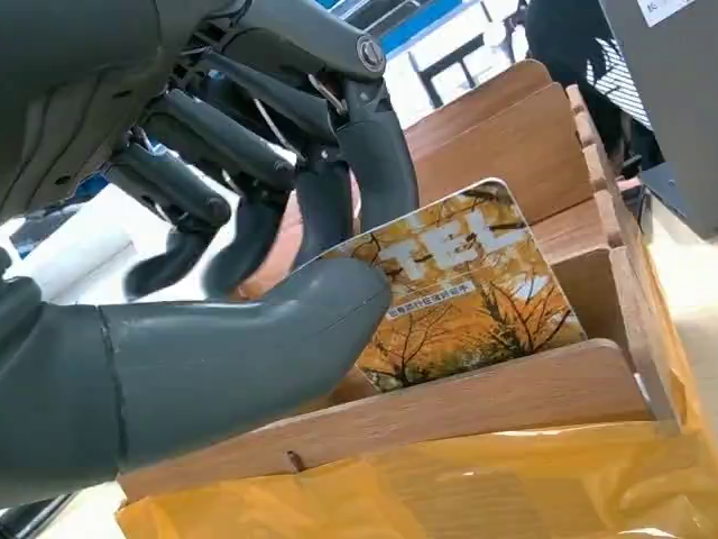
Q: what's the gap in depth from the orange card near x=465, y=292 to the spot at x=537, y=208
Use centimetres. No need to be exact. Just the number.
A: 10
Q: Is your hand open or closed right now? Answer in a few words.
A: Closed, pinching something
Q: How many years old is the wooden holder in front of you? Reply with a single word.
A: Unknown
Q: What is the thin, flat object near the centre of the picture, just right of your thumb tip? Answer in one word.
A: Card
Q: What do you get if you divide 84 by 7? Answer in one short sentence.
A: 84 divided by 7 is 12.
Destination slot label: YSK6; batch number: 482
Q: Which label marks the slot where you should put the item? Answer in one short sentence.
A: The item should go in the slot labelled YSK6.
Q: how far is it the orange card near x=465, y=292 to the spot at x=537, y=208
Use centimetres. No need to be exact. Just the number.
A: 12
